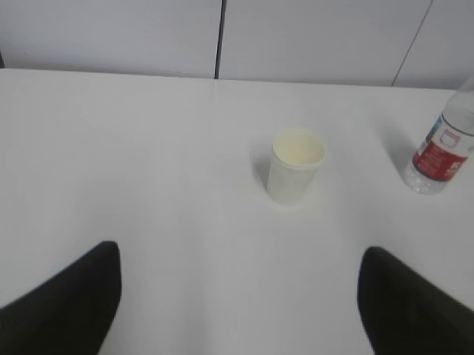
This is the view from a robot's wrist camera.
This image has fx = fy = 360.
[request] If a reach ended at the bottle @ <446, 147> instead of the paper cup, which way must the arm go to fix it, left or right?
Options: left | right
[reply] left
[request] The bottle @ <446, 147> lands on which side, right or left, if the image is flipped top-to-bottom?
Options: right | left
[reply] right
